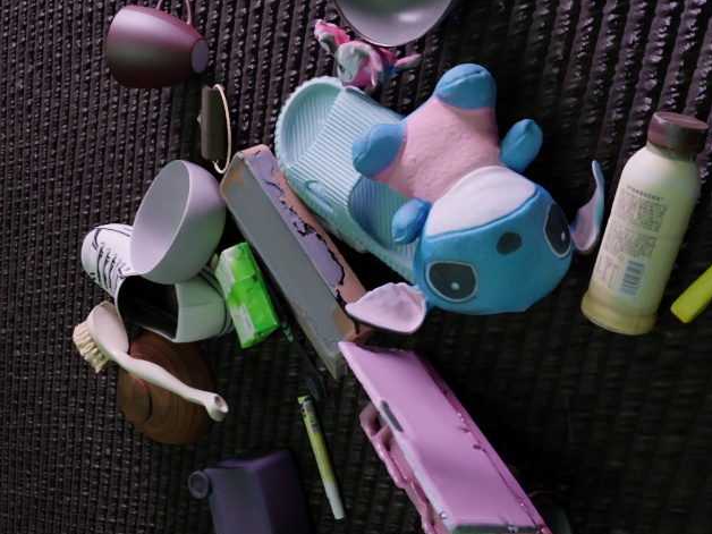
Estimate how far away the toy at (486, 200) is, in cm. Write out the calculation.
Edges: (471, 63), (471, 315)
Actual size ≈ 20.0 cm
Size in pixels = 315 - 63 = 252 px
Focal length ≈ 1040 px
Depth = focal length × actual size / size in pixels = 1040 × 20.0 / 252 = 82.5 cm
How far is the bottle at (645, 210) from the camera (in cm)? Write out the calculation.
Edges: (684, 115), (612, 332)
Actual size ≈ 16.9 cm
Size in pixels = √((684 - 612)² + (332 - 115)²) = 229 px
Depth = focal length × actual size / size in pixels = 1040 × 16.9 / 229 = 76.8 cm
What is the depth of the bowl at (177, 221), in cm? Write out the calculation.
Edges: (176, 159), (176, 284)
Actual size ≈ 13.3 cm
Size in pixels = 284 - 159 = 125 px
Depth = focal length × actual size / size in pixels = 1040 × 13.3 / 125 = 110.7 cm
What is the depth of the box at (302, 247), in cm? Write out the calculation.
Edges: (236, 152), (354, 341)
Actual size ≈ 21.8 cm
Size in pixels = √((354 - 236)² + (341 - 152)²) = 223 px
Depth = focal length × actual size / size in pixels = 1040 × 21.8 / 223 = 101.7 cm
